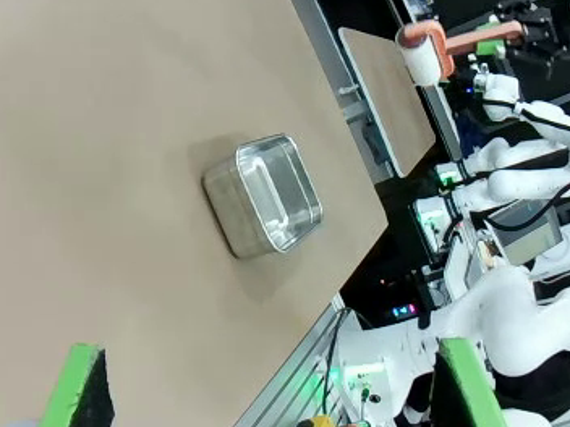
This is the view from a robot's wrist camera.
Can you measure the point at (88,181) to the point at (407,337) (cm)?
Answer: about 77.9 cm
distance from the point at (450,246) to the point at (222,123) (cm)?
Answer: about 182.0 cm
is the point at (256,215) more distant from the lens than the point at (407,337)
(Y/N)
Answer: N
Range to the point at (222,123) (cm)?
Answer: about 73.1 cm
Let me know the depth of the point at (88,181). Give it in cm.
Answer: about 47.6 cm
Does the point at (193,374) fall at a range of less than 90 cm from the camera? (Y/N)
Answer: Y
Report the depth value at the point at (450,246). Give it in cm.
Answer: about 236.4 cm
